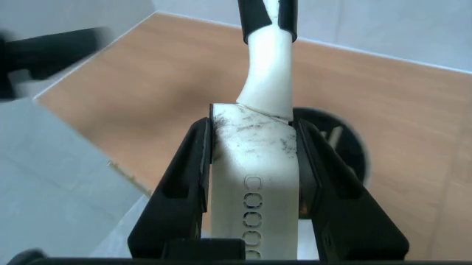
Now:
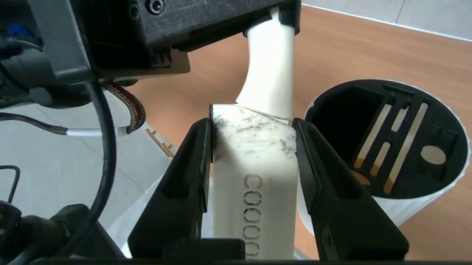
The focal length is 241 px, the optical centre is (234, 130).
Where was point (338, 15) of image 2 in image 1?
hidden
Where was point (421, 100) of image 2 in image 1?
[335, 124]
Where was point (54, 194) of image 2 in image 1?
[14, 239]
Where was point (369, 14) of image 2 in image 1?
[311, 37]
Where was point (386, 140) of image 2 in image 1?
hidden
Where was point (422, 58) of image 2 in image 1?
[358, 75]
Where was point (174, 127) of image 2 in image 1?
[134, 158]
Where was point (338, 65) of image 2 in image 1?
hidden
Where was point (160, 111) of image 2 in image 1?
[120, 143]
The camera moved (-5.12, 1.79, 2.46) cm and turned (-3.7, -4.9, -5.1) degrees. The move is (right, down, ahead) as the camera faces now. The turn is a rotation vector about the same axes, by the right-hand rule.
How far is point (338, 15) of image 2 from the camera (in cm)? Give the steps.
Same point in image 1: hidden, so can't triangulate
Estimated depth ≈ 71.8 cm
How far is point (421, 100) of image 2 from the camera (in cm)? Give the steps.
Same point in image 1: (335, 124)
Lens distortion: small
Corrected for the turn = (335, 124) rotated by (3.7, 4.9, 5.1) degrees = (361, 118)
Disparity in x = 361 - 421 = -60 px
Pixels from centre = 361 - 234 = 127 px
Depth = (focal length × move right - pixels from centre × move ahead) / disparity = (241 × (-5.12) - 127 × 2.46) / (-60) = (-1233.92 - 312.42) / (-60) = -1546.34 / (-60) = 25.8 cm
